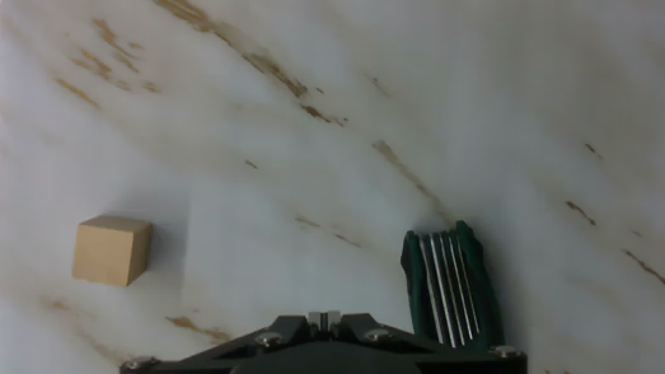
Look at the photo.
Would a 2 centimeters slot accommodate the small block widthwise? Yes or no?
no
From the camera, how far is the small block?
30.5 centimeters
